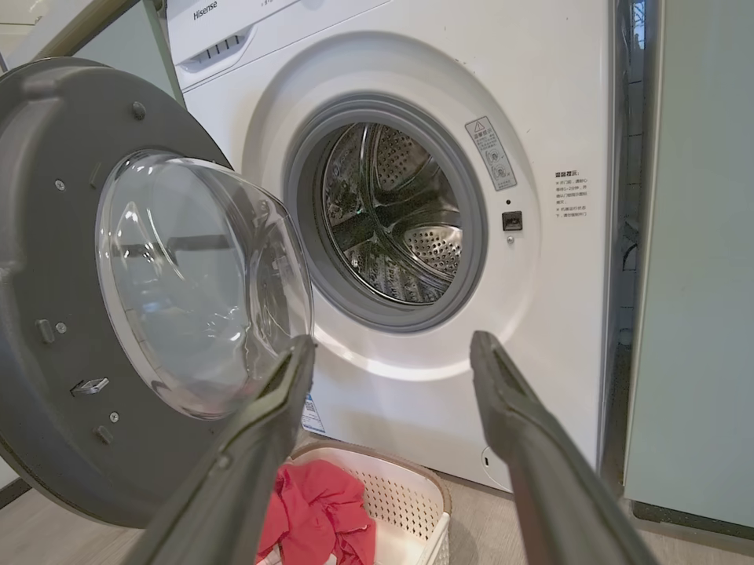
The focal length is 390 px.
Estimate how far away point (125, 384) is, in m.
0.276
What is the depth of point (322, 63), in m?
0.479
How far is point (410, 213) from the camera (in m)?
0.838
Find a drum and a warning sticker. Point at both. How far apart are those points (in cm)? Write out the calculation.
Drum: at (397, 227), depth: about 86.6 cm
Warning sticker: at (491, 152), depth: about 42.8 cm
Gap in the image plane: about 9.8 cm
Depth gap = 86.6 - 42.8 = 43.8 cm
Straight-line distance = sqrt(gap in the image plane^2 + depth gap^2) = sqrt(9.8^2 + 43.8^2) = 44.9 cm
